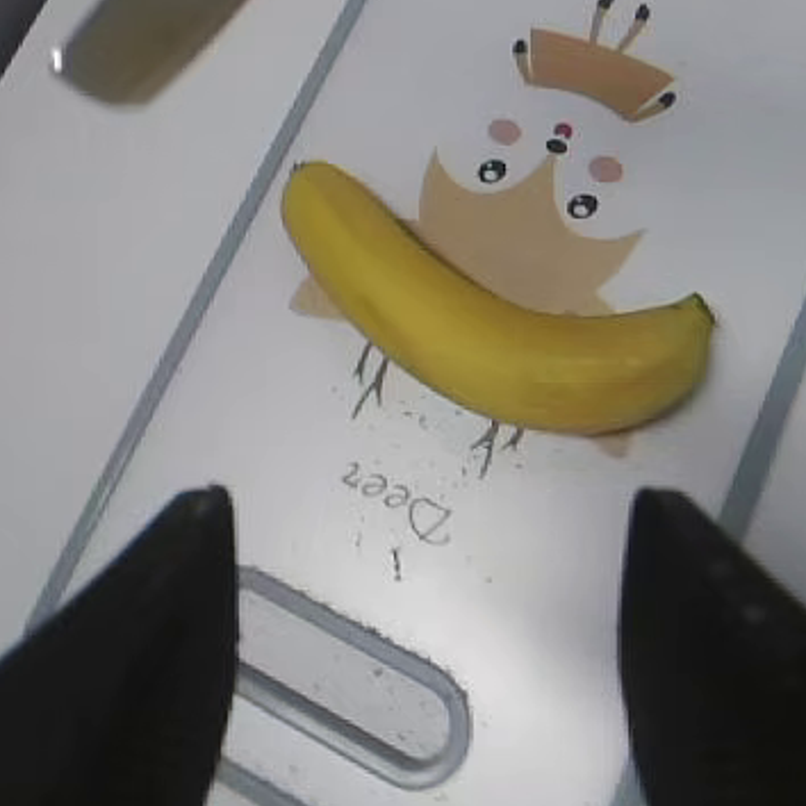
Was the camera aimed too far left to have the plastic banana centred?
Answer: yes
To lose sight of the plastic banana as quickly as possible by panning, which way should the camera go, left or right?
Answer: left
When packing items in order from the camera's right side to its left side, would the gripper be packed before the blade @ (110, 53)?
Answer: yes
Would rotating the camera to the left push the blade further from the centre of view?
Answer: no
